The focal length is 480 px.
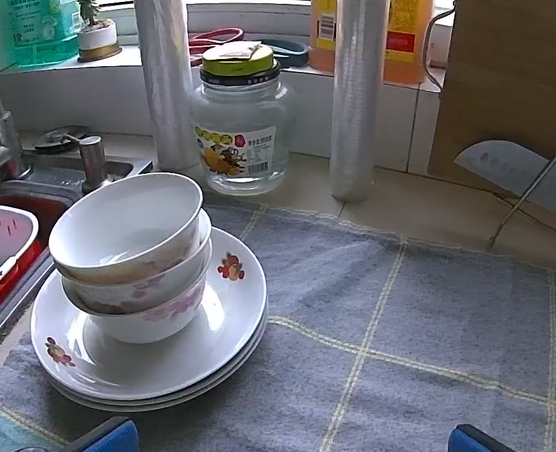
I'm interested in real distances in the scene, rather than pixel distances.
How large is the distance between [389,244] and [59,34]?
0.573 meters

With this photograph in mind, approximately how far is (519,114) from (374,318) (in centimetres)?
24.0

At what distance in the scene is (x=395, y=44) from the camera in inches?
19.42

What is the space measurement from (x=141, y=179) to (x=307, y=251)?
0.568ft

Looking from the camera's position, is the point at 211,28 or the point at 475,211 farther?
the point at 211,28

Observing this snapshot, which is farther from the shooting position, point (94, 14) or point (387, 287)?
point (94, 14)

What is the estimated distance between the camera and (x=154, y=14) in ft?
1.538

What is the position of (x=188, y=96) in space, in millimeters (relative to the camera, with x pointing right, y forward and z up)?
(-102, 538, 152)

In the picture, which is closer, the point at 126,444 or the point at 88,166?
the point at 126,444

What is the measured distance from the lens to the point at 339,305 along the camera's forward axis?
15.35 inches

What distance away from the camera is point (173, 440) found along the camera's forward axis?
0.290m

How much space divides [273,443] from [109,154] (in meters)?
0.465

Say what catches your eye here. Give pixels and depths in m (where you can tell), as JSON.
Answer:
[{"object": "clear glass jar", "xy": [243, 128]}, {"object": "grey checked cloth", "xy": [441, 335], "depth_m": 0.363}]

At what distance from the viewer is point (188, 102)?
0.541 meters

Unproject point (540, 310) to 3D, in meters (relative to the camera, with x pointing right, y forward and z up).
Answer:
(0.235, 0.381, -0.068)

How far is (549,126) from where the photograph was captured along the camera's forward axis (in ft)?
1.314

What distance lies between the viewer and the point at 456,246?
0.452 m

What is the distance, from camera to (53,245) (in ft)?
0.940
